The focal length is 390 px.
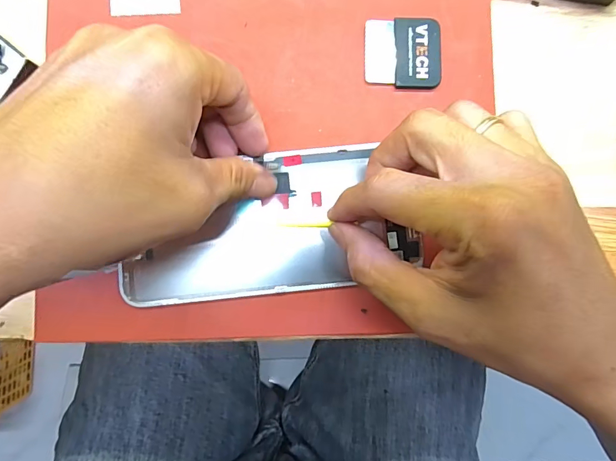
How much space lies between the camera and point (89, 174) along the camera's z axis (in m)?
0.113

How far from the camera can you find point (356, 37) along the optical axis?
213 mm

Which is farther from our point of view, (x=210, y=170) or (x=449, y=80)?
(x=449, y=80)

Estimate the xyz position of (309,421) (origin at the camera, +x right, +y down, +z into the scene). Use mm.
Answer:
(2, 189, 402)

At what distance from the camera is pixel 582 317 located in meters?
0.138

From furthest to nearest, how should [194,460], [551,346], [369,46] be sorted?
[194,460] > [369,46] > [551,346]

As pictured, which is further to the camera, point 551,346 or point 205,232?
point 205,232

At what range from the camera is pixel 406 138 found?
16.3cm

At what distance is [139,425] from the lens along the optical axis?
0.327 meters

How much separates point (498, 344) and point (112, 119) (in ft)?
0.494

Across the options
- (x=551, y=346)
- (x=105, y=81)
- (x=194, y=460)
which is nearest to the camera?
(x=105, y=81)

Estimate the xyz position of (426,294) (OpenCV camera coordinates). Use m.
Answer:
(0.047, 0.025, 0.155)

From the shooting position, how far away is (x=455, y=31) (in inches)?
8.44

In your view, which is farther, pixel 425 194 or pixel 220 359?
pixel 220 359

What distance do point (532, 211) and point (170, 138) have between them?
0.401 feet

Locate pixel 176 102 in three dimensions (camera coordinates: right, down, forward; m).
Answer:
(-0.043, -0.042, 0.127)

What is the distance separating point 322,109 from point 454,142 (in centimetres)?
8.6

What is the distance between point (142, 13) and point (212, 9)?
0.127ft

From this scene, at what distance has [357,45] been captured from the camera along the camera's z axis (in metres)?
0.212

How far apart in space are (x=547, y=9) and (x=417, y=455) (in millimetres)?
341

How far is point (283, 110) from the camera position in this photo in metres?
0.212

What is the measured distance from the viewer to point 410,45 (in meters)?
0.212

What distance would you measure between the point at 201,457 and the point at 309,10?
1.198 ft
